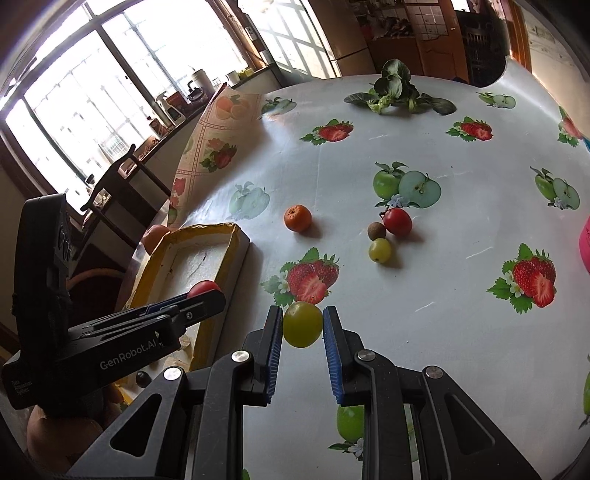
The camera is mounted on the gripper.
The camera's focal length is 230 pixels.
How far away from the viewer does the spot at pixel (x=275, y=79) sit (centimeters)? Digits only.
139.9

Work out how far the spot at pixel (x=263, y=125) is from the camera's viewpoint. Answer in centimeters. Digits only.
44.3

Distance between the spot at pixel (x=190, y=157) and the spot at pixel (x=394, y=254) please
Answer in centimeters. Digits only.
46.8

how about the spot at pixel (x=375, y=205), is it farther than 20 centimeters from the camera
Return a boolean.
true

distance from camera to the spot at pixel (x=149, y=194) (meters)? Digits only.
1.067

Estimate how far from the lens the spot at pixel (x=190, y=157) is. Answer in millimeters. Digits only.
444

